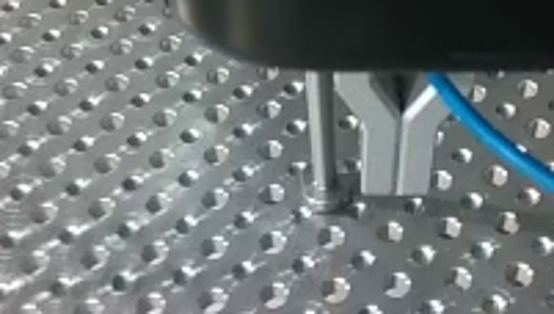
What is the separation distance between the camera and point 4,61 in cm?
35.1

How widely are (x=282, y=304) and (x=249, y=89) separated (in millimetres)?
96

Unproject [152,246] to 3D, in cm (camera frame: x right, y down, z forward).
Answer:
(-4.2, 3.1, 29.2)

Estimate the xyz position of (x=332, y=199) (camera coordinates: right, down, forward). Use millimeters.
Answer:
(19, 15, 288)

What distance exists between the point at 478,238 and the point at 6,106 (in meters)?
0.188

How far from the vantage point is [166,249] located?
291 millimetres

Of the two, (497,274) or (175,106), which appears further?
(175,106)

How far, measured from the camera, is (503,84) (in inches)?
12.59

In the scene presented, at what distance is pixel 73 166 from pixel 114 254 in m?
0.044

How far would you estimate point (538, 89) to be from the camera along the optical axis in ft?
1.040

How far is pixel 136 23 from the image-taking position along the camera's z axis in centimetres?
35.9

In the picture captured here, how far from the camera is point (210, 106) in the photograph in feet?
1.073

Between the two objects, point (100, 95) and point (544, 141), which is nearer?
point (544, 141)

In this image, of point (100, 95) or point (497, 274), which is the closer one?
point (497, 274)

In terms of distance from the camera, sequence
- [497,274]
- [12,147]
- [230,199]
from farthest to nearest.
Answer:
[12,147]
[230,199]
[497,274]

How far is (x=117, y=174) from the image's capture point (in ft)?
1.017

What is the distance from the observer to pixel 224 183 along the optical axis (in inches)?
11.94

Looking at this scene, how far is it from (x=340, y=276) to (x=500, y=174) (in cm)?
7.1

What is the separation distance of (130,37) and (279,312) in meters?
0.144

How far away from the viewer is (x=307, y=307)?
0.888 feet

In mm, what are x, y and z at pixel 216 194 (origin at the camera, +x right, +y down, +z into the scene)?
(-22, 13, 303)

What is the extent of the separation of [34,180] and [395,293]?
13.8 centimetres

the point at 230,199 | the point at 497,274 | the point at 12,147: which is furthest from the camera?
the point at 12,147
